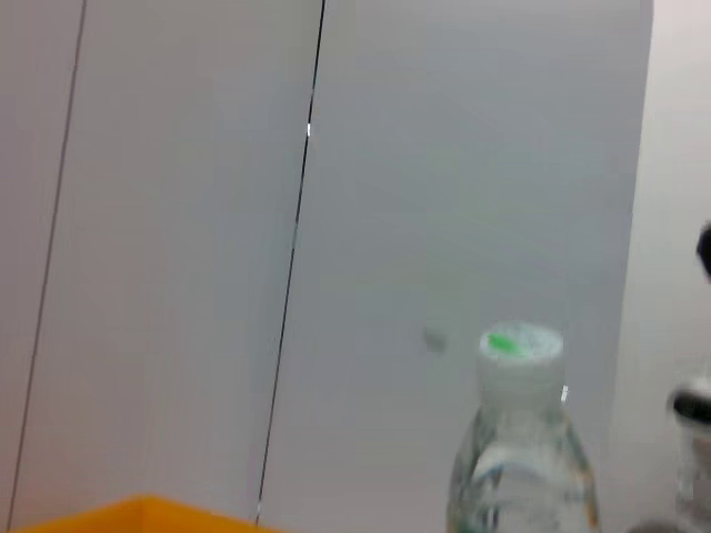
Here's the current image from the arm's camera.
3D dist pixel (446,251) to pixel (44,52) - 0.493 m
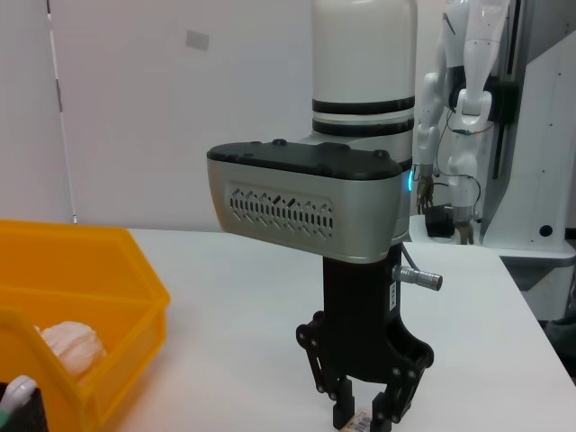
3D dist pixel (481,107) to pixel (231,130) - 1.216 m
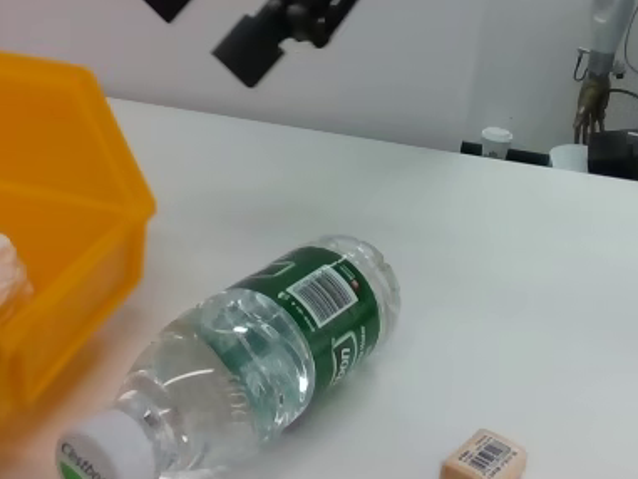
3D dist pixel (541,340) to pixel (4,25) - 0.500 m
